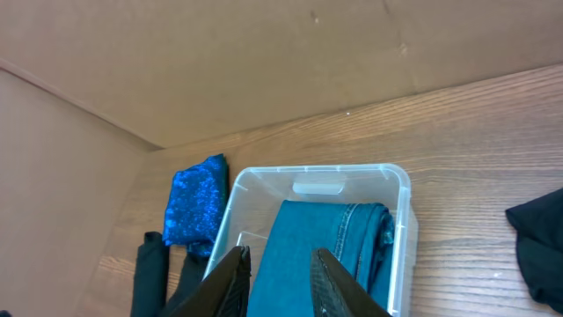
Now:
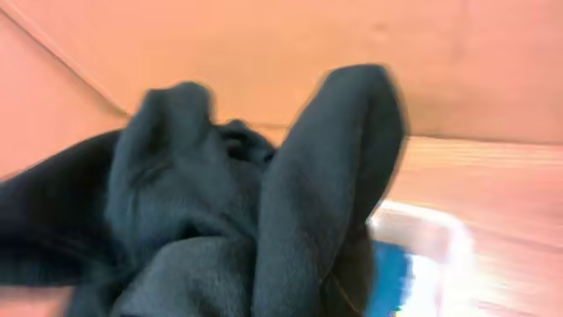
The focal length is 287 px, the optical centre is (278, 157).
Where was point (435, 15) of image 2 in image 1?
out of view
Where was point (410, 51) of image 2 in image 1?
[346, 25]
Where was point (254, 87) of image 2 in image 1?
[237, 93]
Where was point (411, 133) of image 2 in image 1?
[385, 98]
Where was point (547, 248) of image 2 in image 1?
[518, 178]
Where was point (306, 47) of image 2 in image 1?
[261, 48]
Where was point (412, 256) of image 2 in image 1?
[392, 212]
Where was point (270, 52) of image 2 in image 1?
[235, 60]
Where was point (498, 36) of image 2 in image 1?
out of view
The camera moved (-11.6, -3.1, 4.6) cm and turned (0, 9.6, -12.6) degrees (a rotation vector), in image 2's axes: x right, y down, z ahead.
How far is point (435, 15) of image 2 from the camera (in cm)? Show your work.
In image 1: out of view, so can't triangulate
Estimated depth ≈ 35.4 cm
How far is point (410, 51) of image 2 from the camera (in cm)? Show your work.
In image 1: (346, 25)
Lens distortion: small
Corrected for the turn = (346, 25) rotated by (0, -9.6, 12.6) degrees = (323, 42)
Disparity in x = 323 − 410 = -87 px
Pixels from centre = 323 − 278 = 45 px
Depth = (focal length × move right − pixels from centre × move ahead) / disparity = (287 × (-11.6) − 45 × 4.6) / (-87) = (-3329.2 − 207) / (-87) = -3536.2 / (-87) = 40.6 cm
